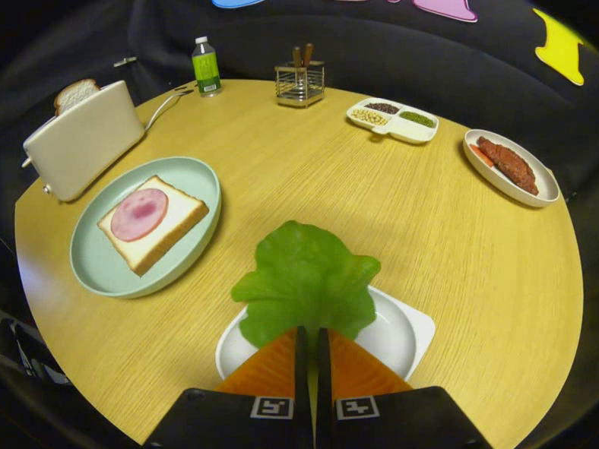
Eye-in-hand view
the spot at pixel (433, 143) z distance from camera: 14in
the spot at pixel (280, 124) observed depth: 16in
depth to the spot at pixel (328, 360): 4in
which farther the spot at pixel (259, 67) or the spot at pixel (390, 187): the spot at pixel (259, 67)
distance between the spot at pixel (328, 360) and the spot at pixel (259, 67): 32in
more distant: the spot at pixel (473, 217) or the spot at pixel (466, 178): the spot at pixel (466, 178)
